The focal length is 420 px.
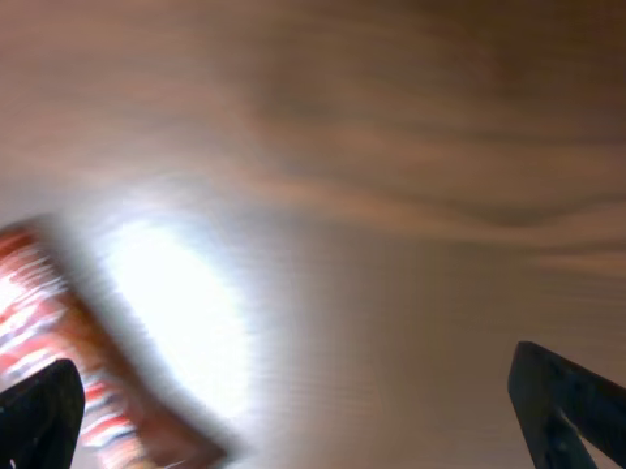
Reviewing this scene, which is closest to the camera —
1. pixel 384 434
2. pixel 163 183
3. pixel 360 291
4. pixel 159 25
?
pixel 159 25

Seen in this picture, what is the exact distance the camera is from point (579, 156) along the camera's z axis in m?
0.190

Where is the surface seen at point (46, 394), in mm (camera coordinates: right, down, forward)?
(-52, 31, 79)

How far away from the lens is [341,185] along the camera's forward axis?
0.603ft

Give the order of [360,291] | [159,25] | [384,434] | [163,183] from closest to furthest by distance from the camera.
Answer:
[159,25], [163,183], [360,291], [384,434]

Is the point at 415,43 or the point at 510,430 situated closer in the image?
the point at 415,43

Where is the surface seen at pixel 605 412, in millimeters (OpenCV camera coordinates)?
(47, 29, 71)

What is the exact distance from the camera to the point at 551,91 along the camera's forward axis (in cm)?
17.8

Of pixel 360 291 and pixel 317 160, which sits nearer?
pixel 317 160

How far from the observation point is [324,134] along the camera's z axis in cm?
17.6

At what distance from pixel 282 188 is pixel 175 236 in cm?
5.2

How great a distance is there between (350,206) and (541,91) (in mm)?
91

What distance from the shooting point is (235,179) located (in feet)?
0.586

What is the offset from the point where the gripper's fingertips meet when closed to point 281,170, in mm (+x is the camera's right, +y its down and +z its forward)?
(-7, -62, 84)

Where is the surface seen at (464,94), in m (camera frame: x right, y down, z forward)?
(0.061, -0.057, 0.176)

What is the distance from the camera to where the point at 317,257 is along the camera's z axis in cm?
19.5

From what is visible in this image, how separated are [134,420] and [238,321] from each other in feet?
0.242

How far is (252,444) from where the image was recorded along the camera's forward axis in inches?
9.03

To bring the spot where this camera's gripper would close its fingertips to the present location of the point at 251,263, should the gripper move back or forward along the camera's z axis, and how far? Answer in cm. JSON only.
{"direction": "forward", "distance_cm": 9.8}

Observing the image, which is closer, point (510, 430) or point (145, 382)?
point (145, 382)

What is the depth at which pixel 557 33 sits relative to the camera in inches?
6.73

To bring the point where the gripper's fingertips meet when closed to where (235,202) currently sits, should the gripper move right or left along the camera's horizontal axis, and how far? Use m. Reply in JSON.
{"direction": "left", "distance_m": 0.027}

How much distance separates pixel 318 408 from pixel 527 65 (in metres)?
0.187

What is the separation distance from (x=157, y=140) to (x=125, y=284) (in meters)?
0.069

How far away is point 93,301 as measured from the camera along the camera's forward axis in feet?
0.630

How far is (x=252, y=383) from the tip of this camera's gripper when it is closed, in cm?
13.0

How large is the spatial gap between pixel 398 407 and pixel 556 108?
16.2cm
